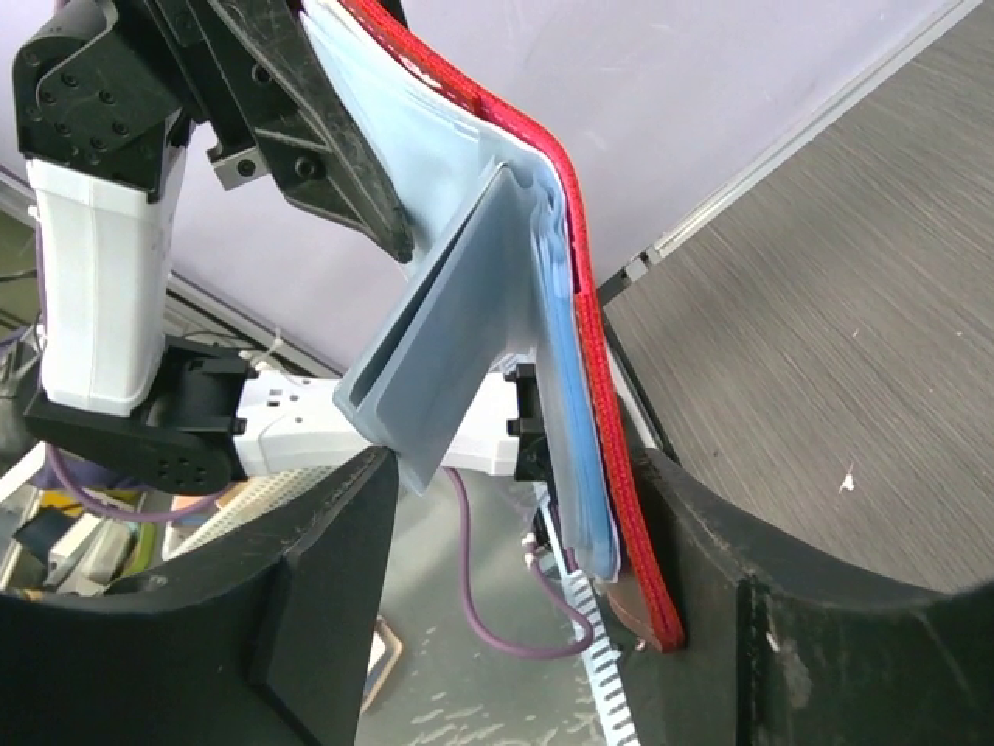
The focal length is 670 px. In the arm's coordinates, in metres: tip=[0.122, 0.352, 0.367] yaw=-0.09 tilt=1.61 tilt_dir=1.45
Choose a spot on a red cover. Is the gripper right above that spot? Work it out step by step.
Red cover: pixel (417, 58)
Going straight down, the gripper lands at: (507, 462)
Gap right in the image ≈ 0.022 m, ignoring height (the point only appears left of the landing spot because of the viewpoint)
Gap up in the image ≈ 0.069 m
Image right, in the arm's axes = (cos(yaw), sin(yaw)) = (cos(-0.09), sin(-0.09)) = (0.996, -0.090)
Image up, in the arm's axes = (-sin(yaw), cos(yaw)) = (0.090, 0.996)
Move = gap right · image right + gap up · image up = 0.022 · (0.996, -0.090) + 0.069 · (0.090, 0.996) = (0.028, 0.067) m
New position = tip + move = (0.122, 0.352) + (0.028, 0.067) = (0.150, 0.419) m
Distance to move = √(0.028² + 0.067²) = 0.073 m
Lined up (within 0.02 m)? 0.073 ≥ 0.02, so no
